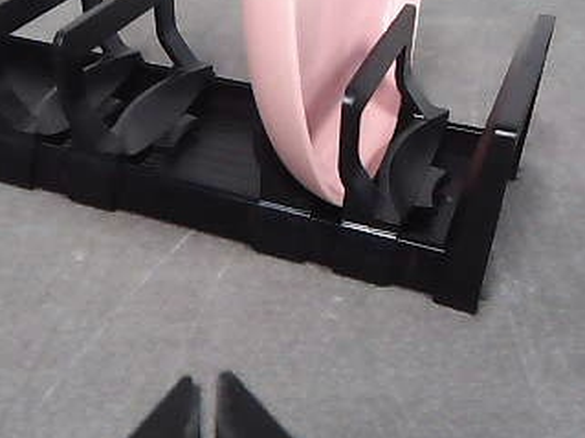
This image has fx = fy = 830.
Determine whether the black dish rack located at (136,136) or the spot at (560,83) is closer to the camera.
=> The black dish rack located at (136,136).
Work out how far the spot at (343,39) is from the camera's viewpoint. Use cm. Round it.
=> Approximately 39 centimetres.
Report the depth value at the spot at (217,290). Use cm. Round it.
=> Approximately 33 centimetres.
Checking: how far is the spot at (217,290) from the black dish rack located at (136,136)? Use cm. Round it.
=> Approximately 10 centimetres.
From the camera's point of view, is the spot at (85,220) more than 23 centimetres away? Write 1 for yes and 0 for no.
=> 1
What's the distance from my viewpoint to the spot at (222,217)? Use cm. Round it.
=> Approximately 35 centimetres.
